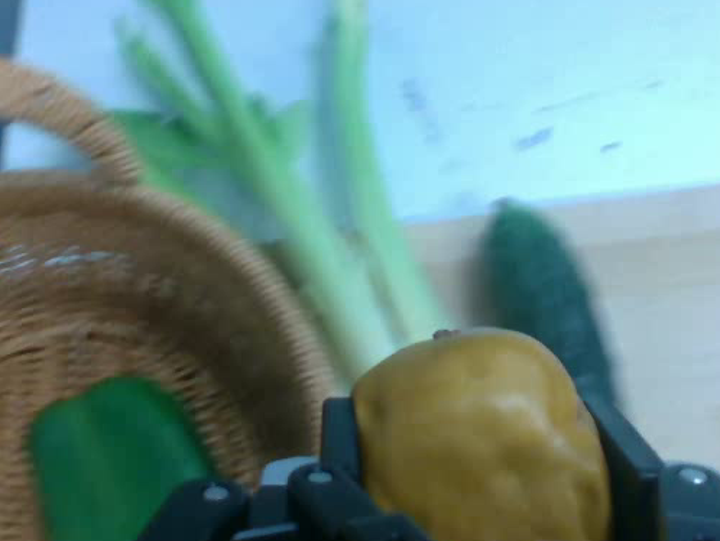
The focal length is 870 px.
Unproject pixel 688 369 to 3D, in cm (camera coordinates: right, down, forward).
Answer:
(13.0, 3.9, 35.4)

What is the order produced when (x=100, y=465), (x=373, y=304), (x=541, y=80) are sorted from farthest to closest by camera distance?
(x=541, y=80) → (x=373, y=304) → (x=100, y=465)

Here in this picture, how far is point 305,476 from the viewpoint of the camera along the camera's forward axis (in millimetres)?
135

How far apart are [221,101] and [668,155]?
20.7 cm

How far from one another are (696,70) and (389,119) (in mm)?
142

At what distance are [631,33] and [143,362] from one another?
275 millimetres

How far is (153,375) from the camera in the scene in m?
0.37

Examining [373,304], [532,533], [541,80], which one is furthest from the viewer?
[541,80]

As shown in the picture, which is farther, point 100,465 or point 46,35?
point 46,35

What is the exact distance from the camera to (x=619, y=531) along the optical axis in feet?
0.49

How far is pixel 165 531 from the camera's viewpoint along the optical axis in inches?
4.69

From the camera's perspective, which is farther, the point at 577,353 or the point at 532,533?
the point at 577,353

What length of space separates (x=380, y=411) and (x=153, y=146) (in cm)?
29.1

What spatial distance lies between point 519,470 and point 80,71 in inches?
14.79

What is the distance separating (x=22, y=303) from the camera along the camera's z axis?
1.228 ft

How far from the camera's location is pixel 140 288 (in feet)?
1.20

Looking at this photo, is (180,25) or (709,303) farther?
(180,25)

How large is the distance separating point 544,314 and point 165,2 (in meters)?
0.26

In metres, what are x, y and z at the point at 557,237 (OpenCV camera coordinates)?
(0.080, -0.013, 0.360)

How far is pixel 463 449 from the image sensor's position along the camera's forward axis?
0.15 metres

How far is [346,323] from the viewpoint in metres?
0.35

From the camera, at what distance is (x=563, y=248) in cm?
35.7

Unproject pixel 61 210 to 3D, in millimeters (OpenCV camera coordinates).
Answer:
(-118, -24, 344)
